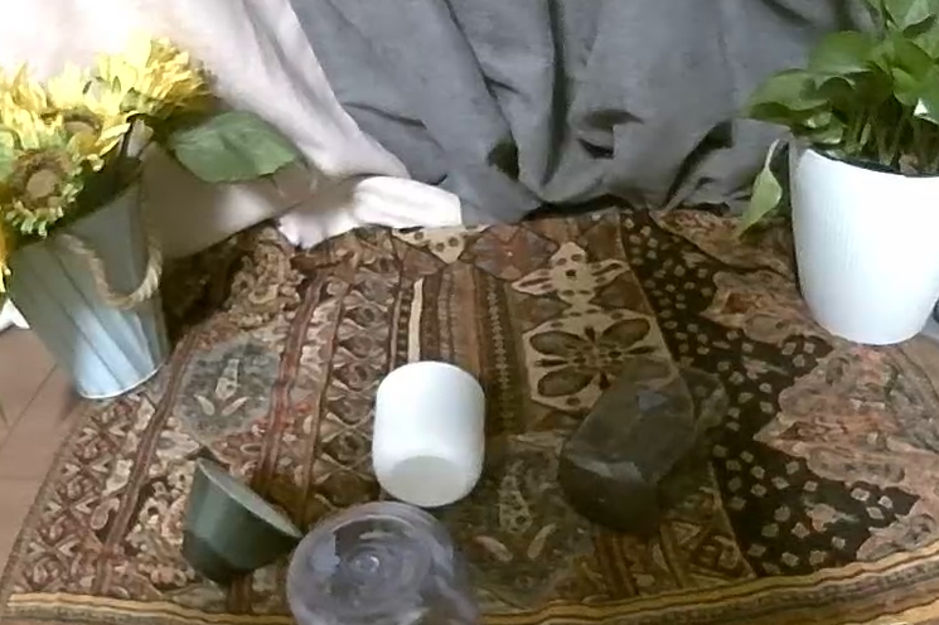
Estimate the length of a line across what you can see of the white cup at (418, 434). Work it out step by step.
True size ≈ 6.5 cm
Opposite edges: (372, 434), (484, 434)
Size in pixels = 484 − 372 = 112 px
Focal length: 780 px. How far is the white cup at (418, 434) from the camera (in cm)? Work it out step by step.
Distance = focal length × true size / size in pixels = 780 × 6.5 / 112 = 45.3 cm
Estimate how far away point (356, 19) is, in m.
0.524
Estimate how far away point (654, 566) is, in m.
0.416
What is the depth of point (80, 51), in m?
0.514
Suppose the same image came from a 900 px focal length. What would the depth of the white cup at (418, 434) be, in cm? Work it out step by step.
Distance = focal length × true size / size in pixels = 900 × 6.5 / 112 = 52.2 cm
